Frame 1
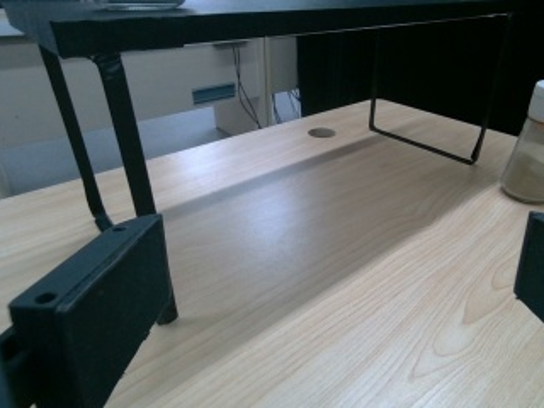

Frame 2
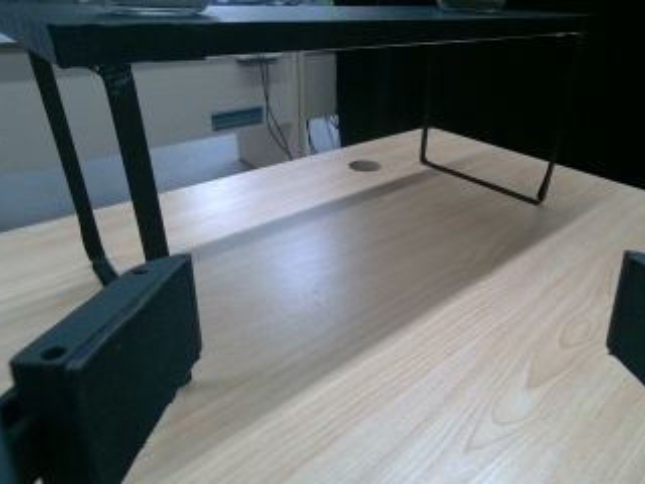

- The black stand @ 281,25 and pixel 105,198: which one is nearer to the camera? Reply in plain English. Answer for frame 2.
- The black stand @ 281,25 is closer to the camera.
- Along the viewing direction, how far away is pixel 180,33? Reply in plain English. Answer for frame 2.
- The camera is 24.2 cm from pixel 180,33.
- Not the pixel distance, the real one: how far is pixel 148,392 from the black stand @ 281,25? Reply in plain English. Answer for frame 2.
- I'd say 25.8 cm.
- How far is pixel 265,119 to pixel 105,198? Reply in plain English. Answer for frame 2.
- Straight line: 87.6 cm.
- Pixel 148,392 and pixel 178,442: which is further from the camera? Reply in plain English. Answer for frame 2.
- It's pixel 178,442.
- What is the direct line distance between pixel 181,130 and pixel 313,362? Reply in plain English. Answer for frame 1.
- Roughly 231.2 cm in a straight line.
